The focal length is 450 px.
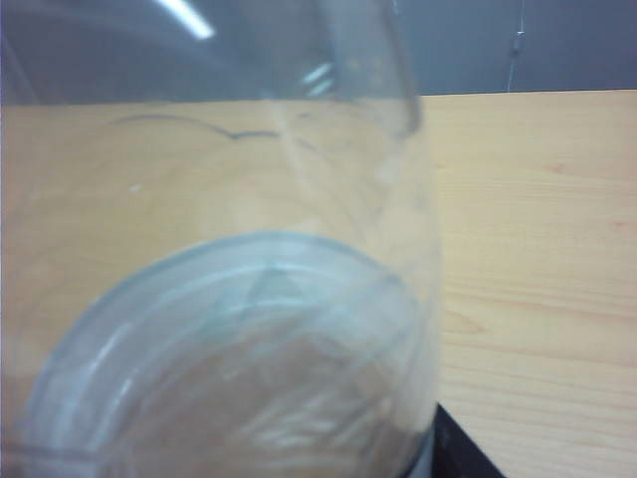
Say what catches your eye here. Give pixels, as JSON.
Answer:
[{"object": "bottle", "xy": [230, 298]}]

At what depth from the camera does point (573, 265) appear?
26.9 centimetres

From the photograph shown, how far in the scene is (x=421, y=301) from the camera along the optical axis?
0.261 metres

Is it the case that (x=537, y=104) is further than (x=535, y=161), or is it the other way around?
(x=537, y=104)

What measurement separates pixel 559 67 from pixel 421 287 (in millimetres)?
1508

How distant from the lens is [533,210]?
321 mm

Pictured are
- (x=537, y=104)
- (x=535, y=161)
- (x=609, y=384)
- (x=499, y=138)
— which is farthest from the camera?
(x=537, y=104)

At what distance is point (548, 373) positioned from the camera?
210mm

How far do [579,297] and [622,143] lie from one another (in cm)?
21.1

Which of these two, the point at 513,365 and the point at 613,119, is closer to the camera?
the point at 513,365

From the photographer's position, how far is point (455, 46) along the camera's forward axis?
5.048 feet

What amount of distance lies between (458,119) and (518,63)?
1234 millimetres

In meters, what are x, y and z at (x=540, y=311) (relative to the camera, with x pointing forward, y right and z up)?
(0.242, 0.116, -0.039)

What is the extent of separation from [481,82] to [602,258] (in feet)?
4.803

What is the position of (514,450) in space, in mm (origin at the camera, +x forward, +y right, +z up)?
(183, 76, -86)

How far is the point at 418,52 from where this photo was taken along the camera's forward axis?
1.588 metres

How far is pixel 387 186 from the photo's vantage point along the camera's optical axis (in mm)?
378

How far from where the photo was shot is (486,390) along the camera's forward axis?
0.678 feet
